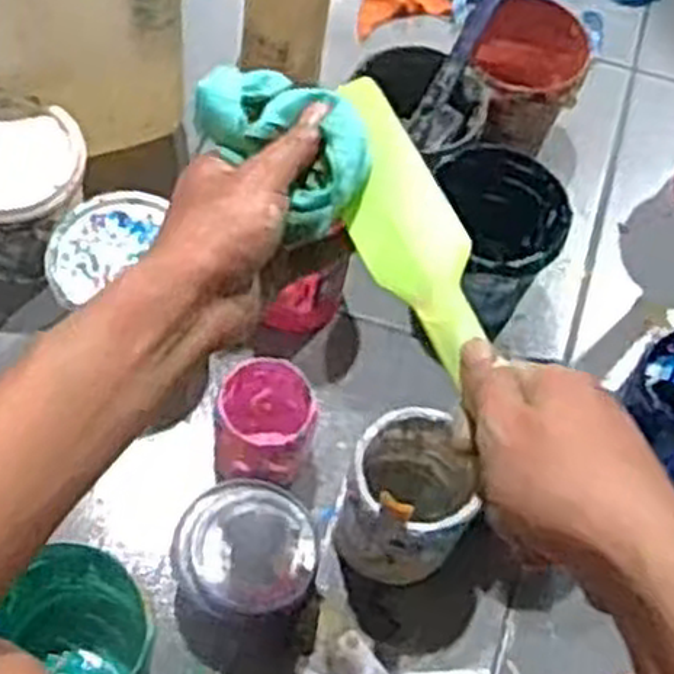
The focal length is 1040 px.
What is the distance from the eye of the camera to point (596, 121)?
1.147 meters

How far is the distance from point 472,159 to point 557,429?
0.579 metres

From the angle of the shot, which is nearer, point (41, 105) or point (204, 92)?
point (204, 92)

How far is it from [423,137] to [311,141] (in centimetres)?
50.3

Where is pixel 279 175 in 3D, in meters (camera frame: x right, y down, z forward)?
(-0.028, -0.076, 0.500)

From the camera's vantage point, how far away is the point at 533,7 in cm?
108.5

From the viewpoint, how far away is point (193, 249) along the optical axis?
466 mm

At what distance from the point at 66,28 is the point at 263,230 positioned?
0.487 meters

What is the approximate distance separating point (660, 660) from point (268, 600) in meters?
0.442

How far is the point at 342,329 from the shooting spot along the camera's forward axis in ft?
3.196

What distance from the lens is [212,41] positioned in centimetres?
116.8

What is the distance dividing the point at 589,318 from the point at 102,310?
0.644 m

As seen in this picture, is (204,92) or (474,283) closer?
(204,92)

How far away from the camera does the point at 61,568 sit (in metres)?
0.761

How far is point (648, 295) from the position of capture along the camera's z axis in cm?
105.6

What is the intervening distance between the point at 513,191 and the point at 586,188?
0.587 ft

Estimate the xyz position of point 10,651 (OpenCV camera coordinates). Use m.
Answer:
(-0.138, 0.133, 0.421)

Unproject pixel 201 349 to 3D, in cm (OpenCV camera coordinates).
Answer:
(-6.2, 0.6, 47.2)

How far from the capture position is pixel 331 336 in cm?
97.3

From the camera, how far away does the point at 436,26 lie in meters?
1.161
